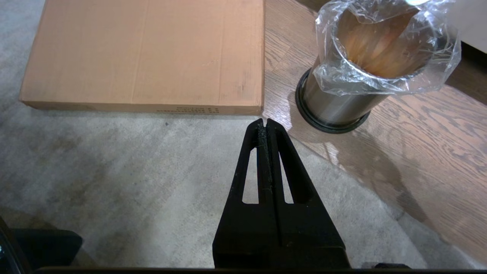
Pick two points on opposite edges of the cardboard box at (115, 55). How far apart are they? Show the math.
Real size: about 70.1 cm
Edges: (29, 55), (264, 57)
Apparent size = sqrt((264 - 29)^2 + (57 - 55)^2) = 235 px
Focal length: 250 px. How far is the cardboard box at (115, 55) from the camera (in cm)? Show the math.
Distance from the camera = focal length * real size / apparent size = 250 * 70.1 / 235 = 74.6 cm
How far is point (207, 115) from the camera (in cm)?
76.9
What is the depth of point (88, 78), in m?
0.721
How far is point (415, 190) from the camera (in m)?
0.703
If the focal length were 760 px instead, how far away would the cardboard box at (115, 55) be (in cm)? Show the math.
Distance from the camera = focal length * real size / apparent size = 760 * 70.1 / 235 = 226.7 cm
